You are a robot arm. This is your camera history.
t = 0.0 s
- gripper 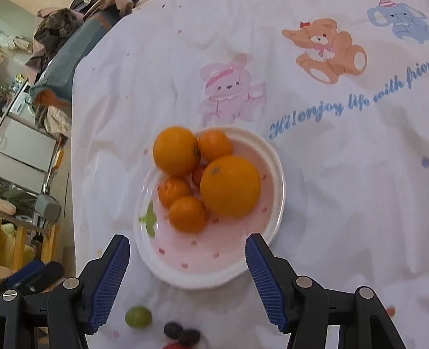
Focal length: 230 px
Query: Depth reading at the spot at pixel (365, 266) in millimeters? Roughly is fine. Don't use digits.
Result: One hundred fifty millimetres.
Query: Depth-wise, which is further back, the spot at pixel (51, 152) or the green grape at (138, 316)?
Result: The spot at pixel (51, 152).
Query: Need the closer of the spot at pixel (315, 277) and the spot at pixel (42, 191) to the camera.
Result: The spot at pixel (315, 277).
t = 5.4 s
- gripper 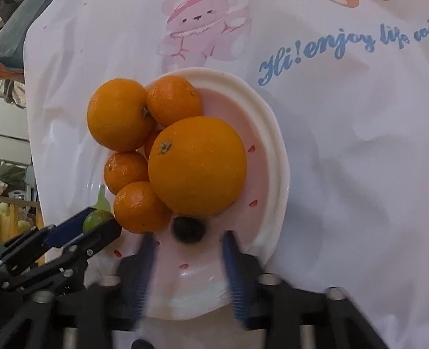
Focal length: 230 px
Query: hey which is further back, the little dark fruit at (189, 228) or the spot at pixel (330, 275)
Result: The little dark fruit at (189, 228).
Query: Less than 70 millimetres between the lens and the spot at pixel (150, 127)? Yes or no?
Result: No.
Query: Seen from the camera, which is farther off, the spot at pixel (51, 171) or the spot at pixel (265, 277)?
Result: The spot at pixel (51, 171).
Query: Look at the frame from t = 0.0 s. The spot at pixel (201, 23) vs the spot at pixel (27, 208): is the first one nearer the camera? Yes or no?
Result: Yes.
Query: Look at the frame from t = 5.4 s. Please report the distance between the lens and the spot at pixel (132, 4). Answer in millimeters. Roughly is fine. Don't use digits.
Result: Two hundred fifty-five millimetres.
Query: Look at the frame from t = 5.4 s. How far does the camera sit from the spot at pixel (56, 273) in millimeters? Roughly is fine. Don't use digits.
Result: One hundred nine millimetres.
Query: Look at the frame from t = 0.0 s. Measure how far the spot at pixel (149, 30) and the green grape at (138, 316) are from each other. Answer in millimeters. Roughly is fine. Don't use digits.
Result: Six hundred fifty-nine millimetres.
